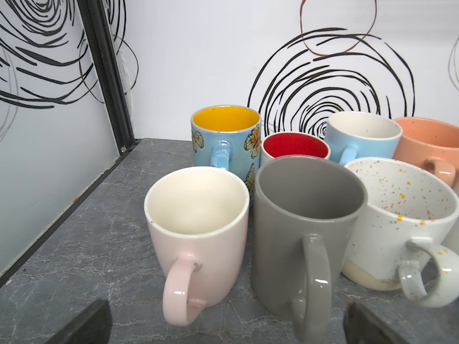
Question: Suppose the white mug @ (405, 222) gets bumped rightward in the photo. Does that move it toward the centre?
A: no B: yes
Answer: A: no

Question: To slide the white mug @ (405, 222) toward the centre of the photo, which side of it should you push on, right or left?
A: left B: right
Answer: B: right

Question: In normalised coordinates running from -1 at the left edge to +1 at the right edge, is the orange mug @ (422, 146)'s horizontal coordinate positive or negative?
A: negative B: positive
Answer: B: positive

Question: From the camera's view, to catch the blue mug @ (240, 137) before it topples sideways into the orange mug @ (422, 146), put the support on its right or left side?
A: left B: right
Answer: B: right

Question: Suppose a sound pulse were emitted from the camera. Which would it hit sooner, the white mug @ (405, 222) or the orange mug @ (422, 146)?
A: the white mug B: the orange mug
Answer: A: the white mug

